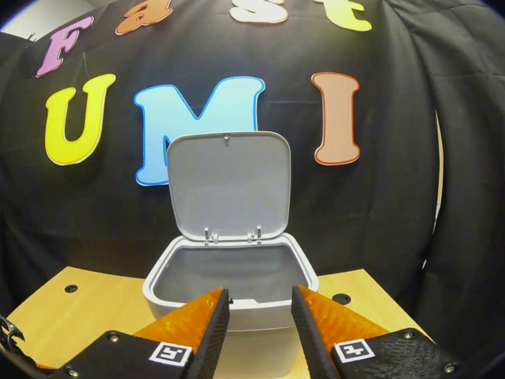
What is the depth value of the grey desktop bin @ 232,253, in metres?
~0.369 m.
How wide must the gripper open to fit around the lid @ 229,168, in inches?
~7.4 in.
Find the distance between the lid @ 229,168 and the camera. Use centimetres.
~32.5 cm.
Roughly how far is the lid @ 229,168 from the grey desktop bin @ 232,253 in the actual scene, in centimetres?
~16.5 cm.
